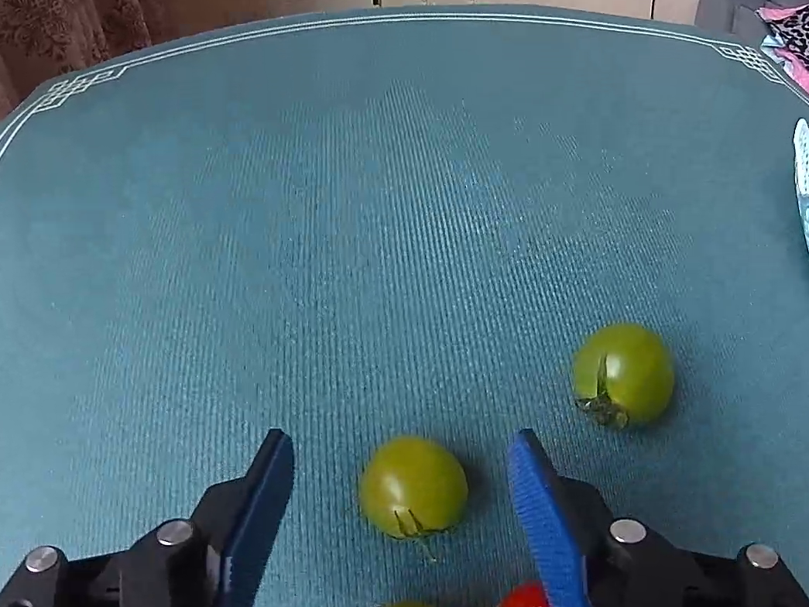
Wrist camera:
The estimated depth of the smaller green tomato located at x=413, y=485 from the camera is 0.120 m.
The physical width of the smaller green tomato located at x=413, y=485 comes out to 0.029 m.
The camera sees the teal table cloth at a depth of 0.198 m.
